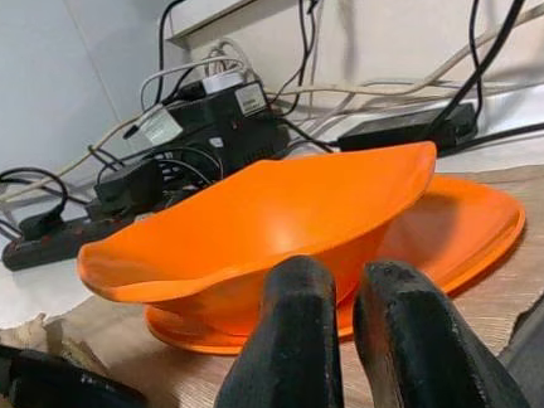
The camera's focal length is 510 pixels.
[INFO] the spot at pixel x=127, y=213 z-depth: 0.549 metres
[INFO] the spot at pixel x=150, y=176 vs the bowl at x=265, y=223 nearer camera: The bowl at x=265, y=223
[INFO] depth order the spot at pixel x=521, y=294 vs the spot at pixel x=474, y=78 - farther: The spot at pixel x=474, y=78
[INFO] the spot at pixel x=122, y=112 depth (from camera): 0.791 metres
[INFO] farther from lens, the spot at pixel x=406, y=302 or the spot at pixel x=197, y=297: The spot at pixel x=197, y=297
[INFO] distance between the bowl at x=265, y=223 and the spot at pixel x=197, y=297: 0.139 metres
